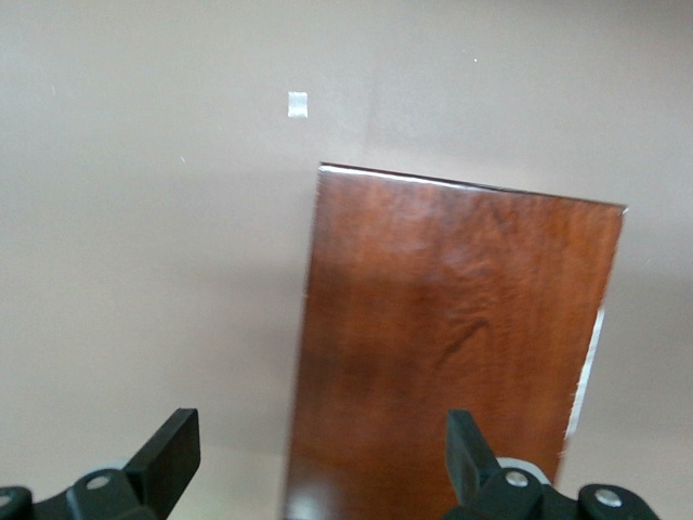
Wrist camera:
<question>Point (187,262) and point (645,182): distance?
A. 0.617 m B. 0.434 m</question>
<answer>A</answer>
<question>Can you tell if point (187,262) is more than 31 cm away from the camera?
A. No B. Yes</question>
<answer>B</answer>
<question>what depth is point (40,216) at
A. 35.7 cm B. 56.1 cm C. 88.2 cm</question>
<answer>B</answer>
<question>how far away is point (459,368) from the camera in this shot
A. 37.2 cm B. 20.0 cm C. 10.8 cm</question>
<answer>A</answer>
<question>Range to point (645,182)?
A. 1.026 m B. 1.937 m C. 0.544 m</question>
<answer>C</answer>
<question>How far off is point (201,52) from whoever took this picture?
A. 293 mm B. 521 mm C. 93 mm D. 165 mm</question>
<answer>B</answer>
